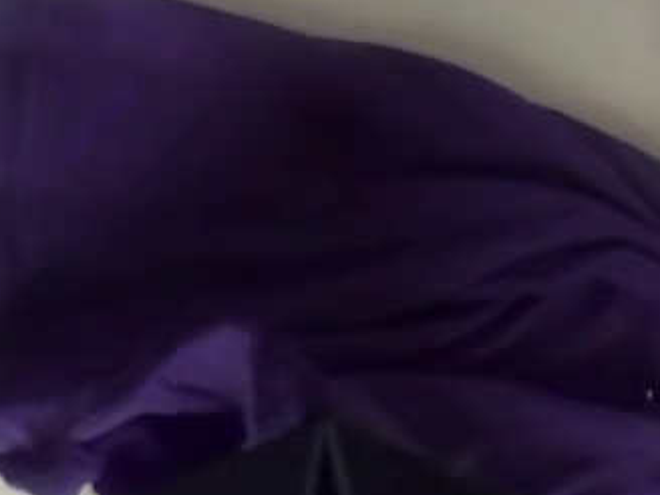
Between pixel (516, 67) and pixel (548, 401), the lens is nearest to pixel (548, 401).
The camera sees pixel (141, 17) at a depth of twenty-three centimetres.
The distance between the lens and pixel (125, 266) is twenty-three centimetres.
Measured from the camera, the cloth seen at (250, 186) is twenty-six centimetres away.
